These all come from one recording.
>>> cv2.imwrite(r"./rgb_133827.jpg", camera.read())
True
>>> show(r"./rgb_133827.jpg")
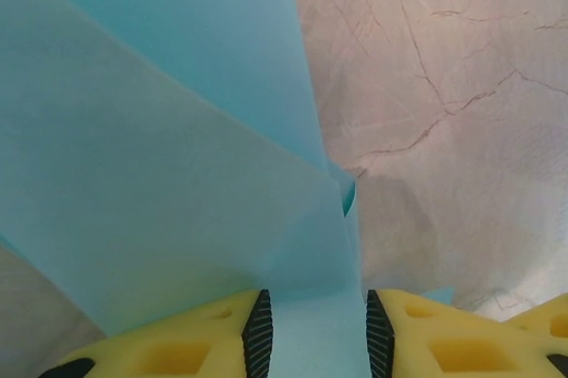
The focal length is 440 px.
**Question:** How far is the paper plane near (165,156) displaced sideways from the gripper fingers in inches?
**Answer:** 1.0 inches to the left.

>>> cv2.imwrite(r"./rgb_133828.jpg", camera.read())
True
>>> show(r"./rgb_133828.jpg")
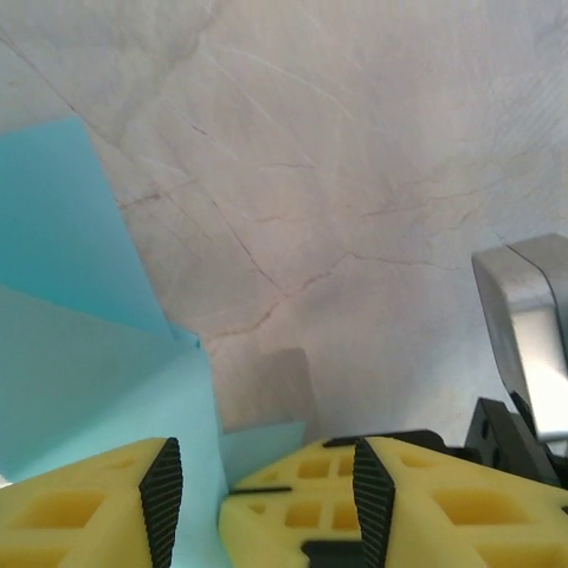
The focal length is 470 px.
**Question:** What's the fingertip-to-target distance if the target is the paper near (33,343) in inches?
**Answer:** 2.3 inches.

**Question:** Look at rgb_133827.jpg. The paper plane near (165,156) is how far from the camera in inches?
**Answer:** 2.8 inches.

